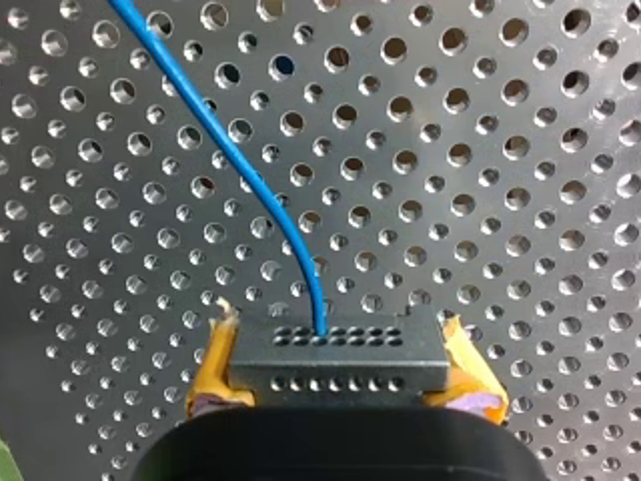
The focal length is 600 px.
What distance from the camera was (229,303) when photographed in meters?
0.261

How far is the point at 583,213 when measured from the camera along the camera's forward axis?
0.758ft

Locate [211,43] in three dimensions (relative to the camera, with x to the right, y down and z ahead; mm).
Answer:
(-38, -70, 216)

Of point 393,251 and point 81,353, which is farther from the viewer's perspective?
point 81,353

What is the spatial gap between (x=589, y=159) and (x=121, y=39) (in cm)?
17.5

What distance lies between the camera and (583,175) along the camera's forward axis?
22.5cm

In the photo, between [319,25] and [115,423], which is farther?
[115,423]

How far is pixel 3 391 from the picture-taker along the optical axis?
0.295 m

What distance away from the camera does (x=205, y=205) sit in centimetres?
24.3

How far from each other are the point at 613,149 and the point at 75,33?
0.649 ft

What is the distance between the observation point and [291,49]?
0.214 meters

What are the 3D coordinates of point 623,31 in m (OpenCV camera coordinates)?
(0.101, -0.070, 0.203)

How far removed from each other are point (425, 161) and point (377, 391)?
0.438 ft

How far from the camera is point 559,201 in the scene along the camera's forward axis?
23.0 centimetres

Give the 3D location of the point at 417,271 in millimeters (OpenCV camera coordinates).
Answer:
(40, 13, 247)

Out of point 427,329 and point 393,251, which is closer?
point 427,329

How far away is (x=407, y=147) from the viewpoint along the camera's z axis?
225 mm

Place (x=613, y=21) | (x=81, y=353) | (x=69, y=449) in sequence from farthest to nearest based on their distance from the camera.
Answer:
(x=69, y=449)
(x=81, y=353)
(x=613, y=21)

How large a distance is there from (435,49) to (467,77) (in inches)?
0.59

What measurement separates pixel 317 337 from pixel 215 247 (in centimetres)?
14.1

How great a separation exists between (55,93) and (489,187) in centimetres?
16.7

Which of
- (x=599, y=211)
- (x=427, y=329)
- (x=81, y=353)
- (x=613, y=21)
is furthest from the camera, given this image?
(x=81, y=353)

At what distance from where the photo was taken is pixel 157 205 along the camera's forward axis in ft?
0.801
